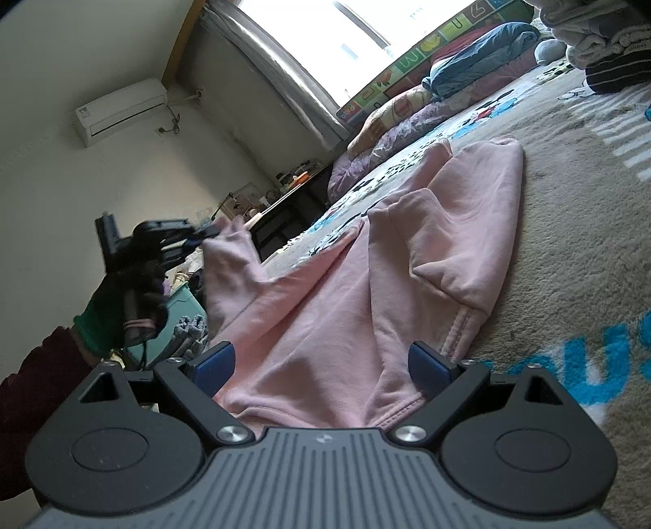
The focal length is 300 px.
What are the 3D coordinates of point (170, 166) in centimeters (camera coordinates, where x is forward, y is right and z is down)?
(202.2, -115.8, -83.0)

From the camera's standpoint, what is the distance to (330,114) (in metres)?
1.74

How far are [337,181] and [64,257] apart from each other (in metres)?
1.79

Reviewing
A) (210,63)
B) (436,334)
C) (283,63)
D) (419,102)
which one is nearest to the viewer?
(436,334)

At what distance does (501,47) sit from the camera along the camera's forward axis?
0.75 metres

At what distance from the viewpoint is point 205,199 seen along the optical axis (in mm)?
2115

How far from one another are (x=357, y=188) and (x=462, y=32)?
3.491 ft

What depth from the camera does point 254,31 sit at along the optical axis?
5.135 feet

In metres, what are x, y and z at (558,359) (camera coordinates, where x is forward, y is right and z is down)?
(0.080, 0.084, 0.030)

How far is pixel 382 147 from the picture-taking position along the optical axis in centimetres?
130.0

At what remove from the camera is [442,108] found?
3.342 ft

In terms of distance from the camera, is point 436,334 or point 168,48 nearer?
point 436,334

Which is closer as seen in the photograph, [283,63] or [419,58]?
[419,58]

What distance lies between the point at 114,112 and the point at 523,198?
2.53 meters

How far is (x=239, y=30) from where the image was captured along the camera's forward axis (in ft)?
5.01

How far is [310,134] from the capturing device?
1929mm

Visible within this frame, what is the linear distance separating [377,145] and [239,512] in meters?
1.50
